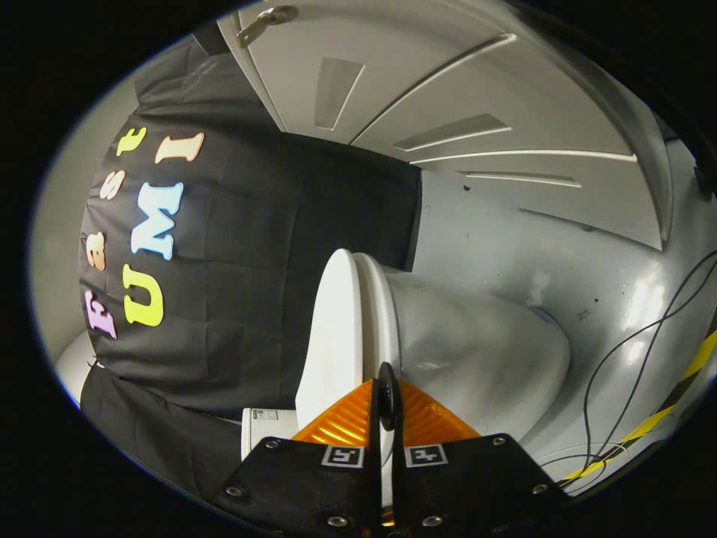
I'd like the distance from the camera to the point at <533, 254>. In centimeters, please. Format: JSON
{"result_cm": 47.7}
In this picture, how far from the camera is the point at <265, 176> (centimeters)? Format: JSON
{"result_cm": 95.8}
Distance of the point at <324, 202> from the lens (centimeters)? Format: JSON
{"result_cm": 104.7}
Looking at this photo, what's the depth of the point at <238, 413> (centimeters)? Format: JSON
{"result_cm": 97.4}
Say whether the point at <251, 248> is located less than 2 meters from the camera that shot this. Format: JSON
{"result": true}
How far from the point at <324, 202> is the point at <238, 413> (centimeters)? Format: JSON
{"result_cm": 130.5}
